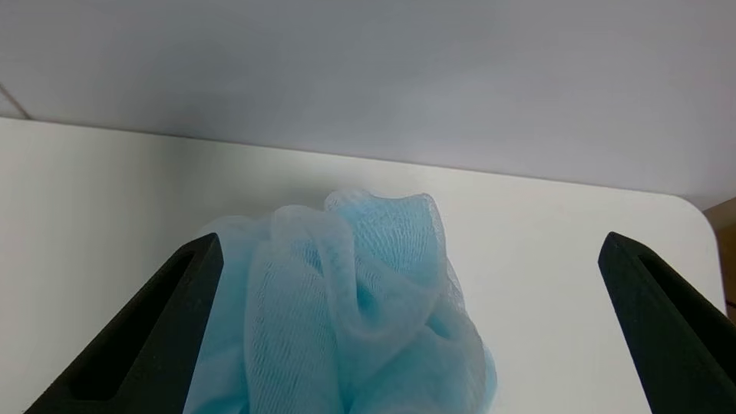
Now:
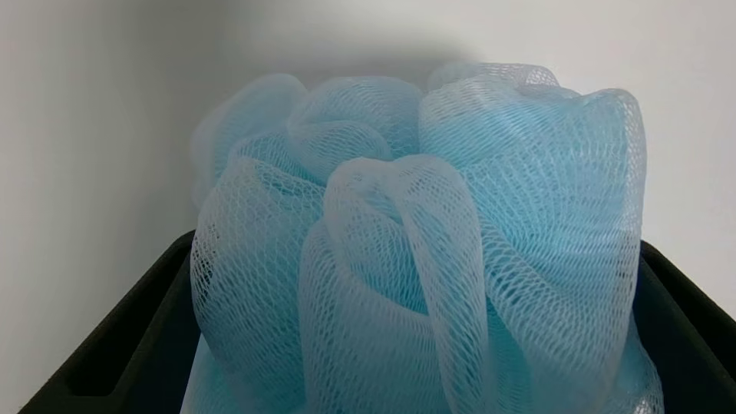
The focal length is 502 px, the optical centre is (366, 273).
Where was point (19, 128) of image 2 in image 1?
[43, 273]
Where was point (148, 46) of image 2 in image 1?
[158, 221]
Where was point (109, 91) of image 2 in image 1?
[121, 251]
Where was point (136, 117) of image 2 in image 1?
[138, 273]
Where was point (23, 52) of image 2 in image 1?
[60, 218]
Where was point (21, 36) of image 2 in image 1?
[61, 207]
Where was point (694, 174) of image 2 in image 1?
[575, 348]
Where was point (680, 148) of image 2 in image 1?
[563, 327]
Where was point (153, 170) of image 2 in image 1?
hidden
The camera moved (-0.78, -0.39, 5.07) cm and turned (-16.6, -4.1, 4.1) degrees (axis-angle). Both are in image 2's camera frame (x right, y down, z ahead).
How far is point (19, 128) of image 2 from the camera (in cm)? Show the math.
Match in image 1: (43, 273)
Lens distortion: small
Corrected for the turn = (43, 273) rotated by (16.6, 4.1, -4.1) degrees = (77, 149)
Parallax in x = 77 - 19 = 58 px
Pixels from centre = 77 - 366 = -289 px
Depth = (focal length * move right - pixels from centre * move ahead) / parallax = (502 * (-0.78) - (-289) * 5.07) / 58 = (-391.56 - (-1465.23)) / 58 = 1073.67 / 58 = 18.5 cm
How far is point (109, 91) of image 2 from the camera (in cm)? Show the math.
Match in image 1: (121, 251)
Lens distortion: small
Corrected for the turn = (121, 251) rotated by (16.6, 4.1, -4.1) degrees = (147, 120)
Parallax in x = 147 - 109 = 38 px
Pixels from centre = 147 - 366 = -219 px
Depth = (focal length * move right - pixels from centre * move ahead) / parallax = (502 * (-0.78) - (-219) * 5.07) / 38 = (-391.56 - (-1110.33)) / 38 = 718.77 / 38 = 18.9 cm
